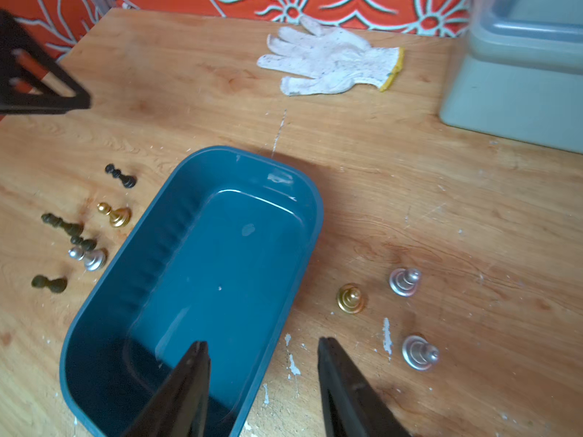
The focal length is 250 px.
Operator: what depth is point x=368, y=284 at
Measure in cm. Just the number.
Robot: 25.9
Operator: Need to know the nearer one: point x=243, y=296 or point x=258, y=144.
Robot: point x=243, y=296
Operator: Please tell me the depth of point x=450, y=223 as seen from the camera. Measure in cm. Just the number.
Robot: 27.9
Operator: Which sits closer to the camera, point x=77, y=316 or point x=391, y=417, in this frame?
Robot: point x=391, y=417
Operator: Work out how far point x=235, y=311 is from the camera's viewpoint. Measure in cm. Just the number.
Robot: 25.3
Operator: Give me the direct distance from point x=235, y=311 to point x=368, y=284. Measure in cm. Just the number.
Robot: 13.9
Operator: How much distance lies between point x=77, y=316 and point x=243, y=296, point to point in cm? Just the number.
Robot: 14.9
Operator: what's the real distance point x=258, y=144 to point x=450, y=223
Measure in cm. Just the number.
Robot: 24.6
